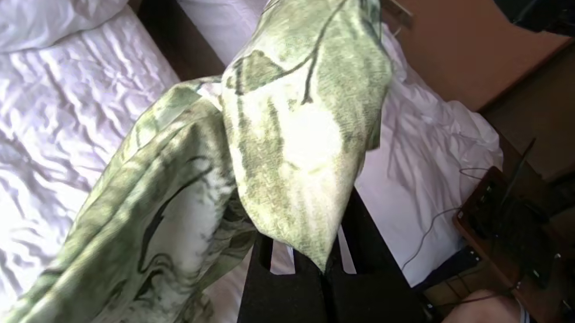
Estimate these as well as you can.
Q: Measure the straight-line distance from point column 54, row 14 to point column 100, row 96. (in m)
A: 0.21
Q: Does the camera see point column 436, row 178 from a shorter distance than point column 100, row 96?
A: Nope.
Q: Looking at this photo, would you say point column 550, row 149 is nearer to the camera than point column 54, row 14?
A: Nope.
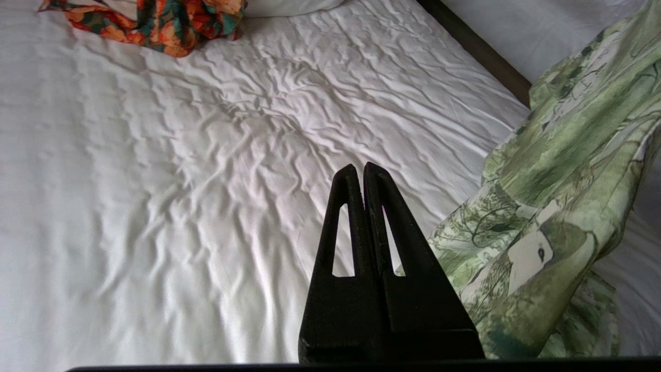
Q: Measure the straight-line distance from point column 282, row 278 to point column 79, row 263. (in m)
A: 0.28
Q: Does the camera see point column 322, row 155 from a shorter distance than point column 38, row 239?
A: Nope.
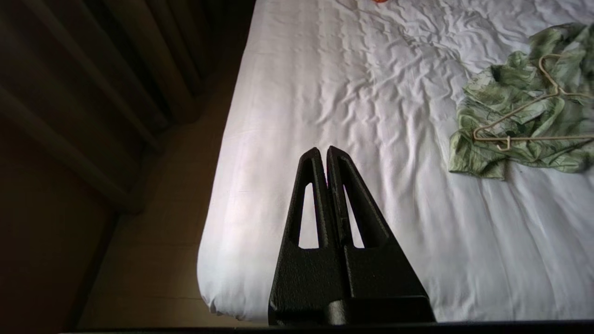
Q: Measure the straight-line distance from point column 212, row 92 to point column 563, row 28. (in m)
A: 1.46
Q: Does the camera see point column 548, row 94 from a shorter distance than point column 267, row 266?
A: Nope.
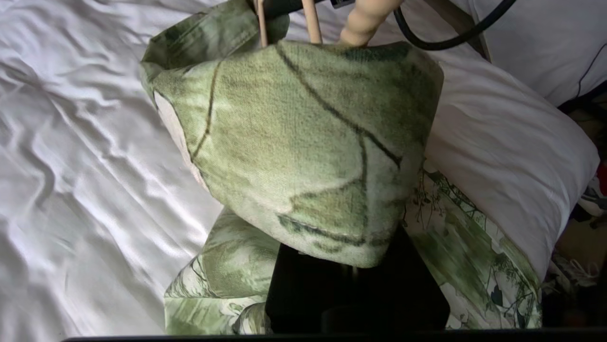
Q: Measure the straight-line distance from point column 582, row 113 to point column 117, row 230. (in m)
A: 1.76
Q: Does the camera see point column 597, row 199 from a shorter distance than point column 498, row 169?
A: Nope.
